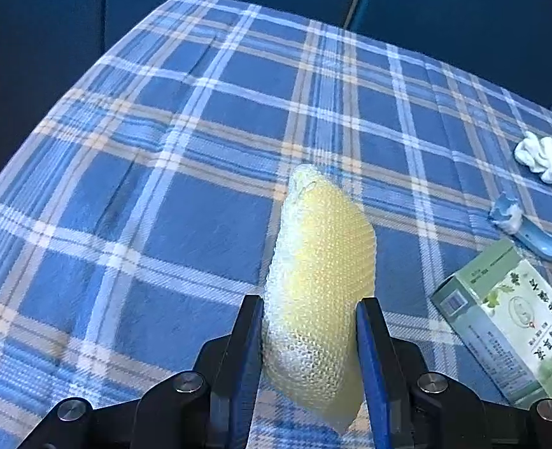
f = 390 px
### From where this photo was taken, how far away is pixel x=174, y=306?
6.3 in

### Is pixel x=311, y=87 farther from the camera than pixel x=23, y=167, or is it the other way around?
Pixel x=311, y=87

### Verify: pixel x=70, y=382 has smaller depth from the camera than pixel x=363, y=183. Write 1 for yes and 0 for no.
1

### Could you check which is nearer to the camera, pixel x=64, y=347 or pixel x=69, y=166?
Pixel x=64, y=347

### Report the point-to-point distance between pixel x=174, y=306 and pixel x=23, y=167.
4.6 in

